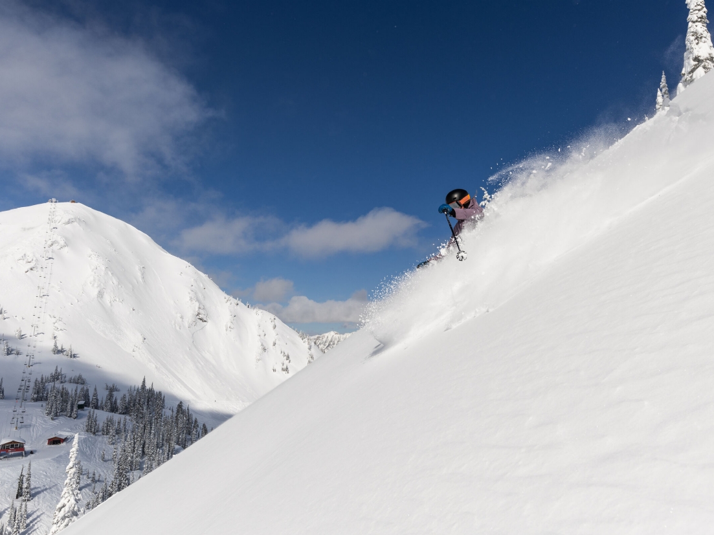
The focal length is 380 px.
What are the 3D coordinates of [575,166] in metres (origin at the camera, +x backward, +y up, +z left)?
(-10.20, 2.74, -5.95)

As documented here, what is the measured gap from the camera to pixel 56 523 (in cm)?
4447

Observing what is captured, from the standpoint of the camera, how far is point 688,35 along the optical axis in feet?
103

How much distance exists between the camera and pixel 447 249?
11311 millimetres

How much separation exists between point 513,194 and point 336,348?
921 cm

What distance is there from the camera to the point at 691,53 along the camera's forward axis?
3114 centimetres

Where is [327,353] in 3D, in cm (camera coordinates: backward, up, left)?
(-1567, -351, 116)

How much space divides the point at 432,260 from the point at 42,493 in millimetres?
90046

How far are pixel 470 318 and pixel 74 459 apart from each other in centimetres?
5229

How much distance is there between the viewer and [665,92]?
40.8 m

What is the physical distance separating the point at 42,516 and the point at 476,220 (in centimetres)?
8653

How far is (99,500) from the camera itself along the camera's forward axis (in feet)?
210

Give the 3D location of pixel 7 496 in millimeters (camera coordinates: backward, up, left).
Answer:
(-66112, -38330, 58275)

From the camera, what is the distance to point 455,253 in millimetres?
10660

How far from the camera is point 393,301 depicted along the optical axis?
37.9ft

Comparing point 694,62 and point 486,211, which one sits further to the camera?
point 694,62

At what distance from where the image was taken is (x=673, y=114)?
9295mm

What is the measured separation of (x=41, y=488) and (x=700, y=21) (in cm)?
11135

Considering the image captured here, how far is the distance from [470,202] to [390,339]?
464cm
